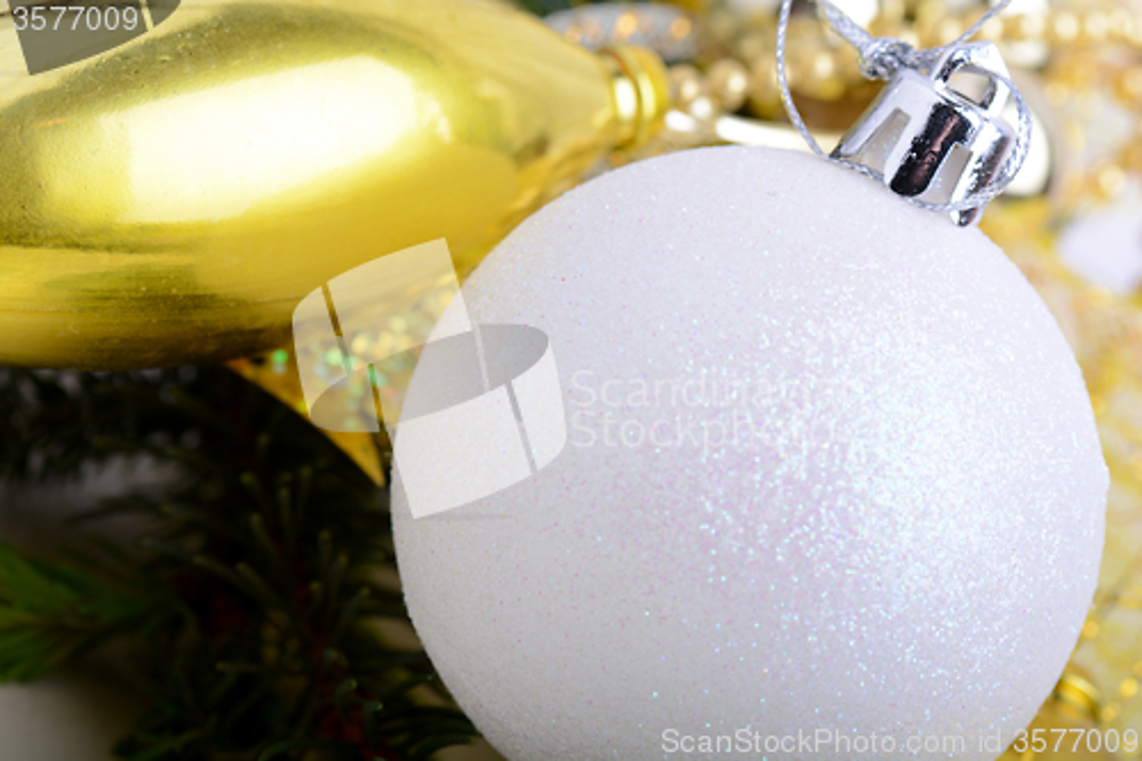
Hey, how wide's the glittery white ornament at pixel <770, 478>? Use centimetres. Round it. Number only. 6
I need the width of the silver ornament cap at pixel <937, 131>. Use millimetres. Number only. 14
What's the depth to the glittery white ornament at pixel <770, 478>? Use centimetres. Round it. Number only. 9
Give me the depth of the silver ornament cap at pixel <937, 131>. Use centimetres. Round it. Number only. 11
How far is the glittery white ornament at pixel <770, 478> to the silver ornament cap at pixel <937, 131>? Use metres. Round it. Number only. 0.03
